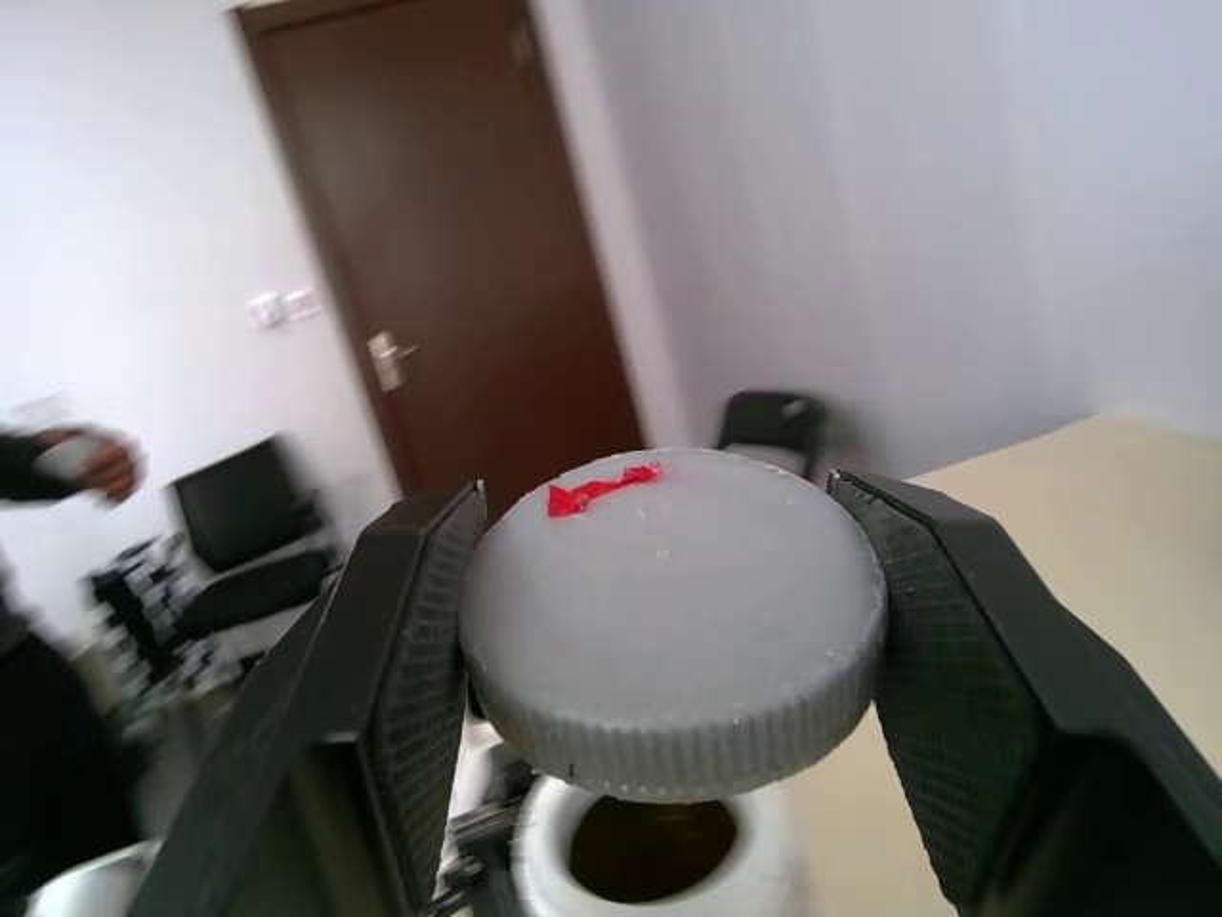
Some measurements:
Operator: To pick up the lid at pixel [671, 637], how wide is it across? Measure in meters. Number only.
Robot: 0.046
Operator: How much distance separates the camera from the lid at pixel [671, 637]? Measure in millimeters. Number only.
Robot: 78
